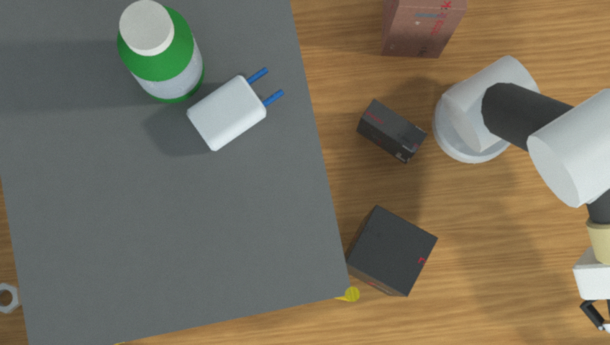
the surface at [460, 157] z distance from camera = 111 cm
the bottle at [160, 51]-to-box at [388, 252] depth gap = 40 cm
closer to camera (the surface at [391, 205] vs the plug at [229, 111]) = the plug at [229, 111]
the surface at [406, 306] depth value = 112 cm
distance from camera to the surface at [28, 65] = 64 cm
distance the surface at [406, 306] to the plug at [229, 111] = 57 cm
excess range of the surface at [424, 220] relative to the surface at [125, 67] = 49 cm
camera-to-surface at [436, 38] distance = 107 cm
